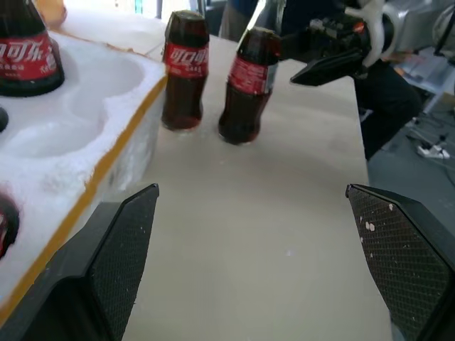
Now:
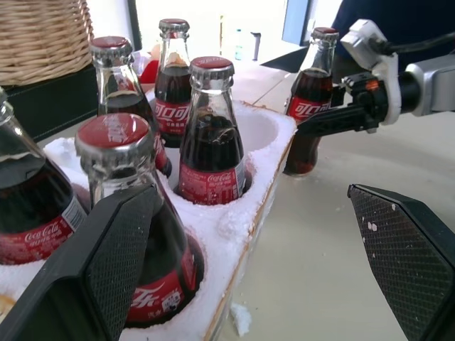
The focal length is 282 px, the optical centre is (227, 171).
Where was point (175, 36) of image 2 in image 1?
out of view
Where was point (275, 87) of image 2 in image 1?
hidden
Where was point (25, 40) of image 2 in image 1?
out of view
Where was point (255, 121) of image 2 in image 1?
[120, 65]
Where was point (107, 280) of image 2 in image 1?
on the gripper
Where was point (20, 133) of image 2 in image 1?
out of view
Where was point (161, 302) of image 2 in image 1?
out of view
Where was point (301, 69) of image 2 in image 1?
[173, 9]
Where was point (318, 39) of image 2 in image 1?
out of view
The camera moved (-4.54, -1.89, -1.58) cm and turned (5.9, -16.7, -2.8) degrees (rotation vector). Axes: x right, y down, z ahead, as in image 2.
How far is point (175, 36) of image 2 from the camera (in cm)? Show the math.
Same point in image 1: out of view, so can't triangulate
Depth ≈ 25.5 cm
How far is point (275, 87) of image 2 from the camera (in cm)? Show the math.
Same point in image 1: hidden, so can't triangulate
Depth ≈ 62.0 cm
